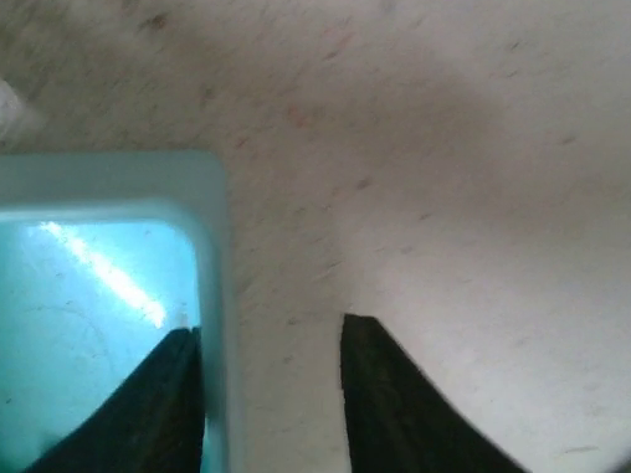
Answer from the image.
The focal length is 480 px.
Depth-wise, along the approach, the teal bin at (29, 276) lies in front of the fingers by 1.6 in.
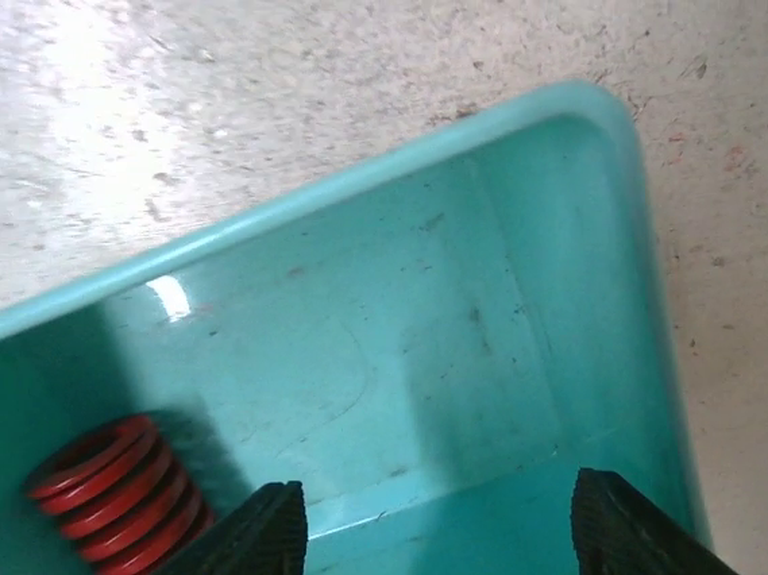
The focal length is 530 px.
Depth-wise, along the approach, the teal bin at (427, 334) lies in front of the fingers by 2.1 in.
